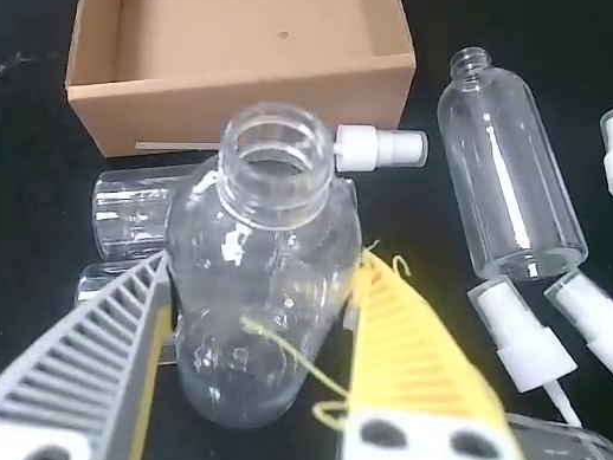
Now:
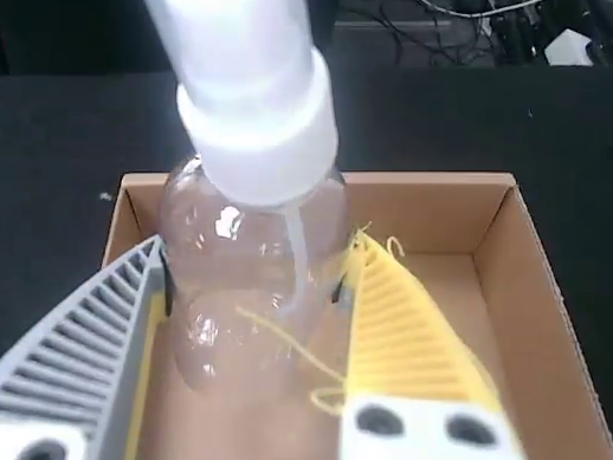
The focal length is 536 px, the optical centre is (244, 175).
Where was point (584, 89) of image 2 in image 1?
out of view
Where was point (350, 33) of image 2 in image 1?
out of view
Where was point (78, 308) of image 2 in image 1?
on the gripper
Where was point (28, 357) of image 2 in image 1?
on the gripper
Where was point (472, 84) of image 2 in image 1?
out of view
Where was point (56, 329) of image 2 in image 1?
on the gripper
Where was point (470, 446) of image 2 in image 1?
on the gripper
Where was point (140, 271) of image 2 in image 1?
on the gripper
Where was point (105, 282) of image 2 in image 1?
on the gripper
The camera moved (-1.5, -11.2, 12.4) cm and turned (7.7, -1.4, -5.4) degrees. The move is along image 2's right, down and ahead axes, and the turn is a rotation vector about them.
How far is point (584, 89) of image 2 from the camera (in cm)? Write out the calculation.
Same point in image 1: out of view, so can't triangulate
Depth ≈ 29.2 cm
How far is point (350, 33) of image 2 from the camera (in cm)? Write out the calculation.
Same point in image 1: out of view, so can't triangulate
Depth ≈ 159.2 cm
